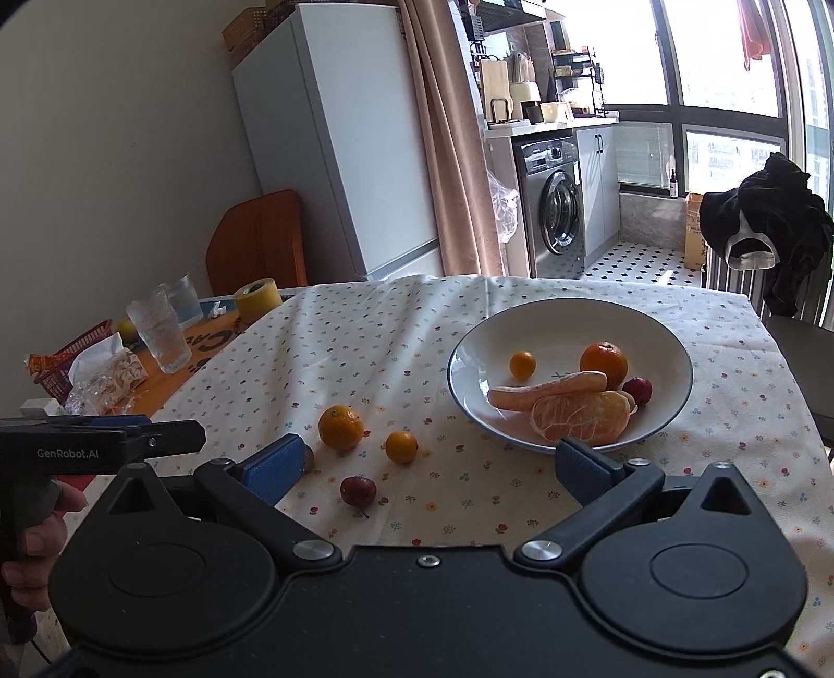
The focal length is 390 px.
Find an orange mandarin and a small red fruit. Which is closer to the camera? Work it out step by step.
Orange mandarin: pixel (340, 427), depth ≈ 30.6 cm
Small red fruit: pixel (357, 491), depth ≈ 25.4 cm
Depths: 25.4 < 30.6
Closer: small red fruit
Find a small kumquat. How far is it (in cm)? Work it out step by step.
Location: (401, 447)
Opposite edges: (388, 434), (414, 459)
Apparent size = √((414 − 388)² + (459 − 434)²) = 36 px
True size ≈ 2.7 cm
Depth = focal length × true size ÷ apparent size = 390 × 2.7 ÷ 36 = 29.2 cm
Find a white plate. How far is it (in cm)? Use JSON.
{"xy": [573, 312], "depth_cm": 37.5}
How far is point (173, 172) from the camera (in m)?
1.049
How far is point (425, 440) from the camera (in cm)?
31.1
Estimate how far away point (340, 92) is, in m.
0.895
